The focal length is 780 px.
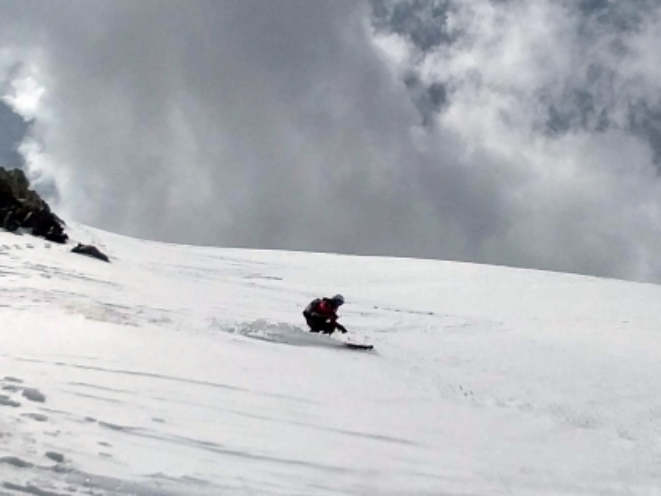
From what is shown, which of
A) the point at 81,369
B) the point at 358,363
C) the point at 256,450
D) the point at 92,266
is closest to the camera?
the point at 256,450

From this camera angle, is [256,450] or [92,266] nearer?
[256,450]

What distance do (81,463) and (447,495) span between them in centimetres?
385

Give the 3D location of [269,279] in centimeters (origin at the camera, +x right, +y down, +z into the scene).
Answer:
(-223, 117, 2850)

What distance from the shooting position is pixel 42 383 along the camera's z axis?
9045mm

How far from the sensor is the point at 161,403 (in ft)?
31.2

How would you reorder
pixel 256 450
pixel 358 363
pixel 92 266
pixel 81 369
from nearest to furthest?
1. pixel 256 450
2. pixel 81 369
3. pixel 358 363
4. pixel 92 266

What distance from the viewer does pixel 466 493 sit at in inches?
330

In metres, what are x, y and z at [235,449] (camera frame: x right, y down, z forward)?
(-1.02, 2.17, 8.28)

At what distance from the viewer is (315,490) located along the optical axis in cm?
761

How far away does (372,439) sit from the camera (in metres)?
9.81

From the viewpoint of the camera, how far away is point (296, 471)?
26.2 feet

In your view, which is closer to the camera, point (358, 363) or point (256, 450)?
point (256, 450)

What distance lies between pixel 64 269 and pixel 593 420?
14.5 m

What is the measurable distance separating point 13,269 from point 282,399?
34.8 feet

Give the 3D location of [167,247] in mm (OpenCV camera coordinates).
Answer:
(-7459, 19, 36061)

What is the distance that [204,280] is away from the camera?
25610mm

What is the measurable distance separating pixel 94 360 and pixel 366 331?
31.5 ft

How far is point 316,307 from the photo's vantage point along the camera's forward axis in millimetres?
17266

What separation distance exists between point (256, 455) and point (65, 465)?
7.12ft

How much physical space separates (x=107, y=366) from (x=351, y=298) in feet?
51.9

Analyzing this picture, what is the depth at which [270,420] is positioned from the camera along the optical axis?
9775mm

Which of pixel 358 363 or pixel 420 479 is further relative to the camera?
pixel 358 363
